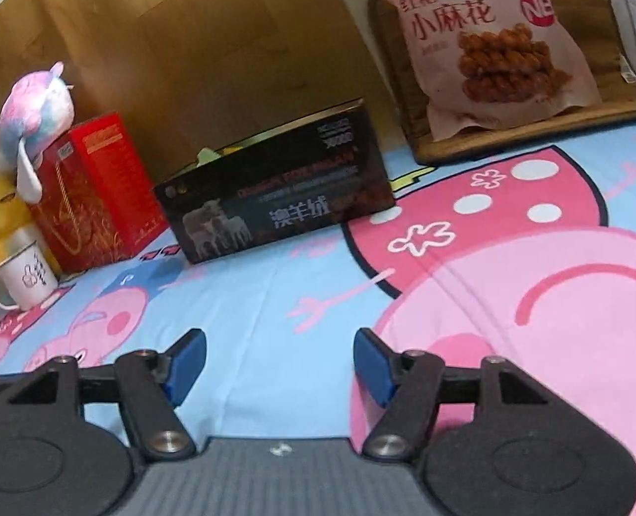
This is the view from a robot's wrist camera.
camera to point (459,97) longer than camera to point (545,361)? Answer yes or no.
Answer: yes
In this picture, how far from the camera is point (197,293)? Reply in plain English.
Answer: 28.2 centimeters.
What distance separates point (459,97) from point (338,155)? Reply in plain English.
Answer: The distance is about 18.7 centimeters.
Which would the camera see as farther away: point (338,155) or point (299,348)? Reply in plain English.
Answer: I'd go with point (338,155).
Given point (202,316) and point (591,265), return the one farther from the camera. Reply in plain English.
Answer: Probably point (202,316).
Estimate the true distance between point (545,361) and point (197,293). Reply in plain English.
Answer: About 24.5 centimeters.
